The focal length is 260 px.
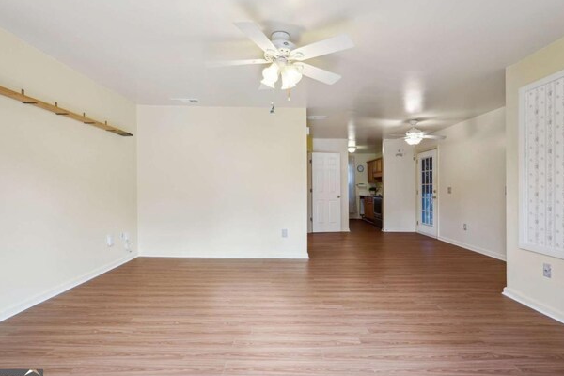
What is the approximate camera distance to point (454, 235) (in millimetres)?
4972

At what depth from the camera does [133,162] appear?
12.8 ft

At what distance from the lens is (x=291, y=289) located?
9.21 ft

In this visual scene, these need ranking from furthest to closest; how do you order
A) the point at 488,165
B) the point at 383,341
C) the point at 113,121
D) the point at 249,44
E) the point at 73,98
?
the point at 488,165, the point at 113,121, the point at 73,98, the point at 249,44, the point at 383,341

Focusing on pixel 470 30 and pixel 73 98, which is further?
pixel 73 98

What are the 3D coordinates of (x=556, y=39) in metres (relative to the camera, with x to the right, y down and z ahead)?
(2.28, -1.24, 2.12)

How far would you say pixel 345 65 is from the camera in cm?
253

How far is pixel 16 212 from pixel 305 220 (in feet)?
10.6

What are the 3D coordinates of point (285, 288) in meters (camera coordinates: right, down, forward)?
(0.04, 1.11, 2.83)

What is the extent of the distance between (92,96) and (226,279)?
270cm

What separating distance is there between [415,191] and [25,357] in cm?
696

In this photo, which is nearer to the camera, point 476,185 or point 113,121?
point 113,121

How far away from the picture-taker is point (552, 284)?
2197 millimetres

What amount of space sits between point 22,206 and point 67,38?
4.92 ft

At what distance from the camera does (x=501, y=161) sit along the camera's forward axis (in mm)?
3876

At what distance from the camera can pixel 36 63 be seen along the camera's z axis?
2372 millimetres

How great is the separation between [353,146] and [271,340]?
616cm

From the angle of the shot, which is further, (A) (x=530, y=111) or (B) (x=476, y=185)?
(B) (x=476, y=185)

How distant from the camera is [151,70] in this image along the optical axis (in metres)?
2.73

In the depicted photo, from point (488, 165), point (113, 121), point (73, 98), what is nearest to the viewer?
point (73, 98)

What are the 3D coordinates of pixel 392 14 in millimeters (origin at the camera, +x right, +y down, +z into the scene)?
(773, -1211, 1793)

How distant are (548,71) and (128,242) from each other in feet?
16.9

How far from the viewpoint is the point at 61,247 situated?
8.77 feet
